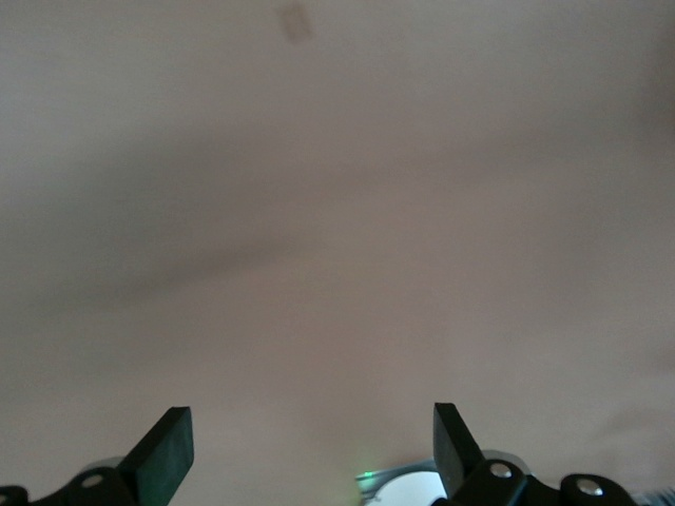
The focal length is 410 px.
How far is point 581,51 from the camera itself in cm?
40.5

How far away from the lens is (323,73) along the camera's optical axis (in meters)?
0.398

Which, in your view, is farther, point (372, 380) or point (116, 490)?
point (372, 380)

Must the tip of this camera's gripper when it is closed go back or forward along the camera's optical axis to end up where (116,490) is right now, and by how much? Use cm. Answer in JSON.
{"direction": "back", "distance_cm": 6.5}

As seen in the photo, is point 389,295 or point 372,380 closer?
point 389,295

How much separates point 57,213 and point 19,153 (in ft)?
0.221

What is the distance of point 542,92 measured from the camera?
0.420m

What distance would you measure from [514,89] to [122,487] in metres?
0.455

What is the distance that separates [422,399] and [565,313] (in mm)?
231

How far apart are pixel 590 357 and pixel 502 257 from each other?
0.230 meters

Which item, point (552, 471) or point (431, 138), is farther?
point (552, 471)

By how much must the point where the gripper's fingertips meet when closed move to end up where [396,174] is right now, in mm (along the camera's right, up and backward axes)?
(71, 153, -283)

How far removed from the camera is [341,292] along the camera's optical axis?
20.00 inches

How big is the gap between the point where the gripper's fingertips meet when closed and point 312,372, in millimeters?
408

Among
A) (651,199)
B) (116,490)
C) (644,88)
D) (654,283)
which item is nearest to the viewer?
(116,490)

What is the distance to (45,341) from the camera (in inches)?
20.11

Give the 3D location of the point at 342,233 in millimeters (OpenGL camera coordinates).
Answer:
(2, 28, -473)

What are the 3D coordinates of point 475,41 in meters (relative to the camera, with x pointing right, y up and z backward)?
(0.131, 0.211, -0.395)

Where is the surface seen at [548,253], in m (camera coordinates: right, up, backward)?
(0.258, 0.005, -0.503)

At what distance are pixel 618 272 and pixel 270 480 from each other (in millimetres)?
593

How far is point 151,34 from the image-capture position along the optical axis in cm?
37.4

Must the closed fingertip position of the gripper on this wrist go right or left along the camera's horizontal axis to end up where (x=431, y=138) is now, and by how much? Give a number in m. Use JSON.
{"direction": "right", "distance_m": 0.107}

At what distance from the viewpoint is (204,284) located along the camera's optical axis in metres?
0.490

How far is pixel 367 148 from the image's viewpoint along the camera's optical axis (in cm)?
43.2

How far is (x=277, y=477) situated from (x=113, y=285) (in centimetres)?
39.7

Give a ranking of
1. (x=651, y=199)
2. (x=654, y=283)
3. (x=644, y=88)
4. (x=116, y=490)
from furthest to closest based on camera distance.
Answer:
(x=654, y=283)
(x=651, y=199)
(x=644, y=88)
(x=116, y=490)

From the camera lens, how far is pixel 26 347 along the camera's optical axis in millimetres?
513
